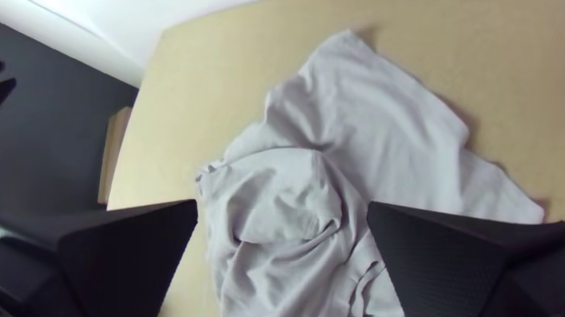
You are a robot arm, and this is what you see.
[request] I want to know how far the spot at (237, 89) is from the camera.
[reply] ~42.0 centimeters.
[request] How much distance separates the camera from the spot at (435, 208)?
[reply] ~23.6 centimeters.
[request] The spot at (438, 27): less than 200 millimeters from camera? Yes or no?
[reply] No.
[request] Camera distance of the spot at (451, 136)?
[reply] ~23.9 centimeters.
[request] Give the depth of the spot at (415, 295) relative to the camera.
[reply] ~7.1 centimeters.
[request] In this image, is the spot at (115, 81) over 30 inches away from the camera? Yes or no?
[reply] Yes.
